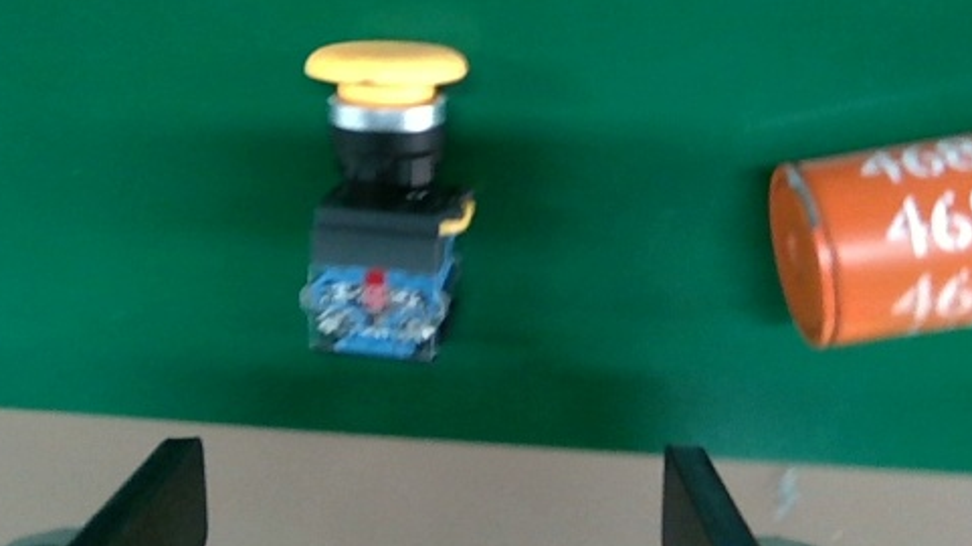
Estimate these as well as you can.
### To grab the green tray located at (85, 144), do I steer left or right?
left

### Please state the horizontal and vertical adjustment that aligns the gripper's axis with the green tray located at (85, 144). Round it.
10 centimeters left, 6 centimeters up

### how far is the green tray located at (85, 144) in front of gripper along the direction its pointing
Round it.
6 centimeters

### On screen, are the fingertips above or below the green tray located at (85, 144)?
below

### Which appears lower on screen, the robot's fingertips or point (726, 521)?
point (726, 521)

